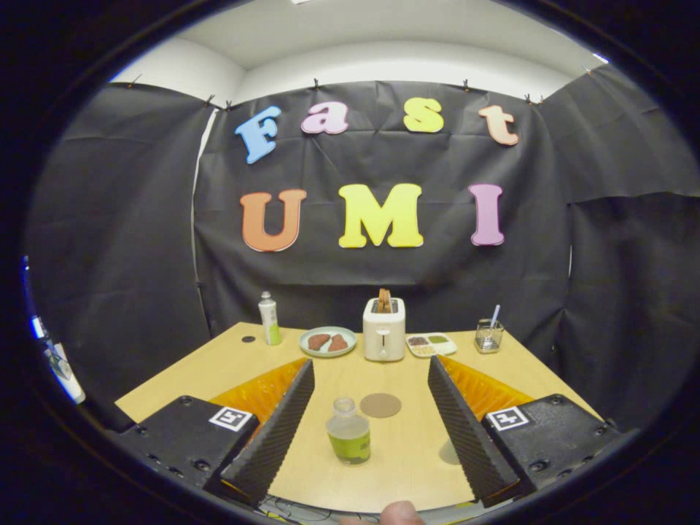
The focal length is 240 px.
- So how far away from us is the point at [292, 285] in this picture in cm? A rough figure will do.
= 97
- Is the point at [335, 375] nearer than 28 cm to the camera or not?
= no
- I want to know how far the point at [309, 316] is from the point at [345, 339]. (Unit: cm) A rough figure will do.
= 26
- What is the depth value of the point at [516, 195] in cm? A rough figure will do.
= 81
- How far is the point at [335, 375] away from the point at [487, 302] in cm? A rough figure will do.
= 71
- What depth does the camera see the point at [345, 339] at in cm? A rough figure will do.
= 76
